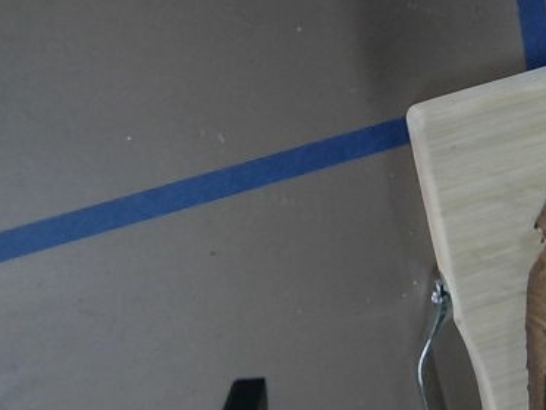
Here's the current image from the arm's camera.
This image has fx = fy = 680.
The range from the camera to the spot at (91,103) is 22 cm.
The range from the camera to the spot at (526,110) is 21 cm.
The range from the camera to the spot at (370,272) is 24 cm.
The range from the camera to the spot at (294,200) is 23 cm.
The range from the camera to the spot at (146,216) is 23 cm.
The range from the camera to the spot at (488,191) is 22 cm.
